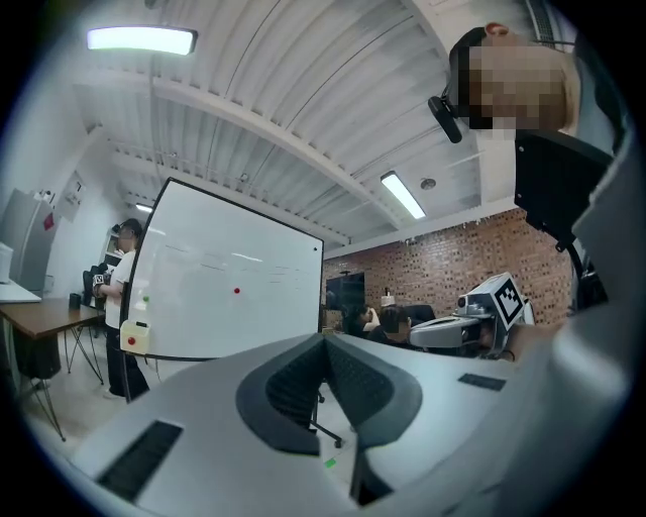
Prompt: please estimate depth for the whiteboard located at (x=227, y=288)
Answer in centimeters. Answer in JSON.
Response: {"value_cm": 78.6}

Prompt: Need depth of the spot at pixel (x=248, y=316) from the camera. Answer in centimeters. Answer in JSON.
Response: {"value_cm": 83.8}

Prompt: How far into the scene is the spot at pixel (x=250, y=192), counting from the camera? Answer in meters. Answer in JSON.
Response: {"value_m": 2.769}

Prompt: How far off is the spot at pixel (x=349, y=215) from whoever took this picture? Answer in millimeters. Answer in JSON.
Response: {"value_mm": 3552}

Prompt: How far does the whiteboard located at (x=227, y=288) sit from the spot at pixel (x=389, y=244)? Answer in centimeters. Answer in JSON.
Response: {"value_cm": 356.5}

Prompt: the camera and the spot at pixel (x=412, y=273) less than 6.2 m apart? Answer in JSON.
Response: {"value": true}

